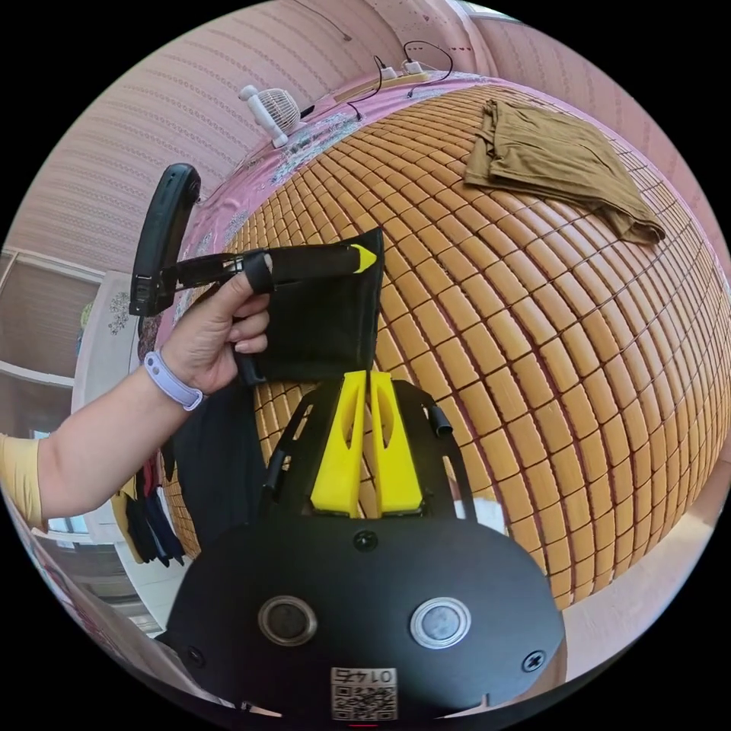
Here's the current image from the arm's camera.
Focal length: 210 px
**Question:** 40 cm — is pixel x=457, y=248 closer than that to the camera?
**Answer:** yes

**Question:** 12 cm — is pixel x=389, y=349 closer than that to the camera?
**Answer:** no

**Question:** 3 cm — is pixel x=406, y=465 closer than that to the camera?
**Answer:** no

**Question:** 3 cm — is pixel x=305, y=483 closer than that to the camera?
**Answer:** no

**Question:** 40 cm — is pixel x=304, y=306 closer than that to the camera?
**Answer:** yes

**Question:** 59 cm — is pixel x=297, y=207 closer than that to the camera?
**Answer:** yes

